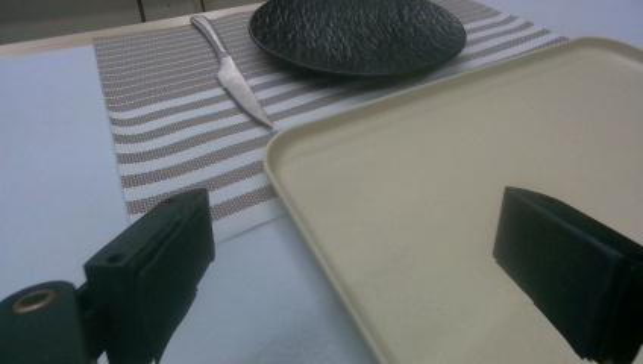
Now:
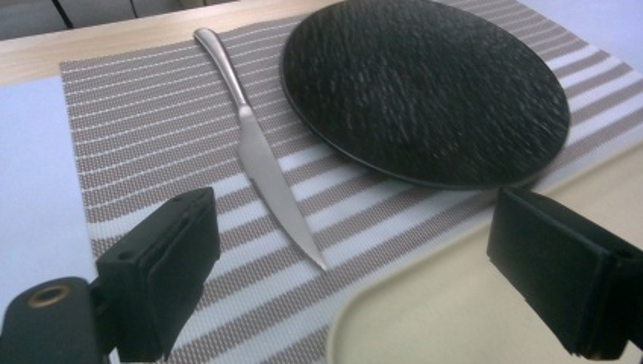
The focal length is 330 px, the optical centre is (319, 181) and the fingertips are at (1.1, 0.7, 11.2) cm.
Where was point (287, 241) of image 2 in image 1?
[248, 118]
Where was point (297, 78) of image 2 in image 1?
[262, 30]
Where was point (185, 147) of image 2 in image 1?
[180, 77]
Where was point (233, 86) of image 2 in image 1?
[215, 43]
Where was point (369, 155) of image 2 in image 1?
[317, 64]
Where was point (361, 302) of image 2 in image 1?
[295, 137]
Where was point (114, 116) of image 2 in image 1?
[130, 63]
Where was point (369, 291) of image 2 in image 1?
[301, 130]
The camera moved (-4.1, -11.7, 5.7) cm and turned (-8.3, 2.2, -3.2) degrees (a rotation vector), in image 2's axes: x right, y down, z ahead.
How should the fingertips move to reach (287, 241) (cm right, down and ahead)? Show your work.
In image 1: (248, 118)
Lens distortion: small
Corrected for the turn = (248, 118) rotated by (8.3, -2.2, 3.2) degrees = (237, 61)
Parallax in y = 61 − 241 = -180 px
Pixels from centre = 61 − 181 = -120 px
Depth = (focal length × move down − pixels from centre × move ahead) / parallax = (330 × (-11.7) − (-120) × 5.7) / (-180) = (-3861 − (-684)) / (-180) = -3177 / (-180) = 17.6 cm
Right of the camera = (x − centre x) × depth / focal length = (287 − 319) × 17.6 / 330 = -1.7 cm
Down from the camera = (y − centre y) × depth / focal length = (241 − 181) × 17.6 / 330 = 3.2 cm
From the fingertips = (right, down, depth) − fingertips = (-1.7, 3.2, 17.6) − (1.1, 0.7, 11.2) = (-2.8, 2.5, 6.4) cm
Between the fingers? no
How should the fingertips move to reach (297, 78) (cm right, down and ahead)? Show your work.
In image 1: (262, 30)
Lens distortion: small
Corrected for the turn = (262, 30) rotated by (8.3, -2.2, 3.2) degrees = (254, -38)
Parallax in y = -38 − 78 = -116 px
Pixels from centre = -38 − 181 = -219 px
Depth = (focal length × move down − pixels from centre × move ahead) / parallax = (330 × (-11.7) − (-219) × 5.7) / (-116) = (-3861 − (-1248.3)) / (-116) = -2612.7 / (-116) = 22.5 cm
Right of the camera = (x − centre x) × depth / focal length = (297 − 319) × 22.5 / 330 = -1.5 cm
Down from the camera = (y − centre y) × depth / focal length = (78 − 181) × 22.5 / 330 = -7.0 cm
From the fingertips = (right, down, depth) − fingertips = (-1.5, -7.0, 22.5) − (1.1, 0.7, 11.2) = (-2.6, -7.7, 11.3) cm
Between the fingers? no
